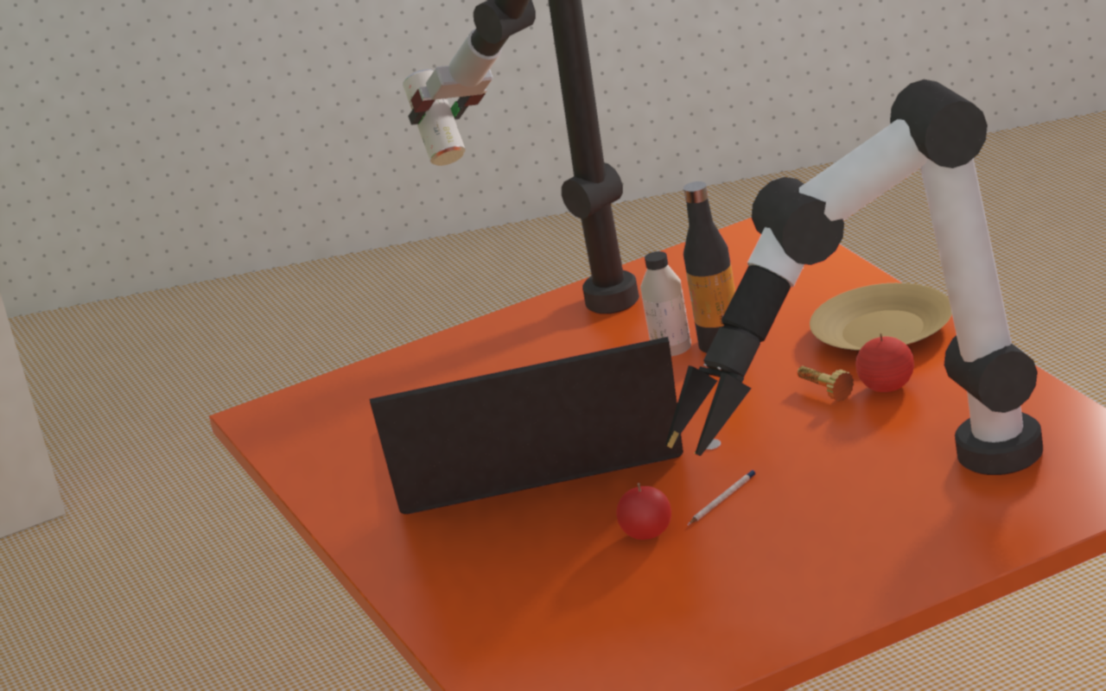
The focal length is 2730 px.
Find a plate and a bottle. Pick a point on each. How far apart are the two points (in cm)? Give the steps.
Plate: pixel (880, 314), depth ≈ 361.2 cm
Bottle: pixel (664, 303), depth ≈ 358.5 cm
Gap in the image plane ≈ 28.7 cm
Depth gap = 361.2 - 358.5 = 2.7 cm
Total distance = √(gap in the image plane² + depth gap²) = √(28.7² + 2.7²) = 28.8 cm
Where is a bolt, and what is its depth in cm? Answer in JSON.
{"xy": [833, 383], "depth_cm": 341.1}
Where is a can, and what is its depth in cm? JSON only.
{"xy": [436, 124], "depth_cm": 388.4}
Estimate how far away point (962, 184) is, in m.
3.050
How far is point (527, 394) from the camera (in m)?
3.230
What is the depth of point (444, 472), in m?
3.318
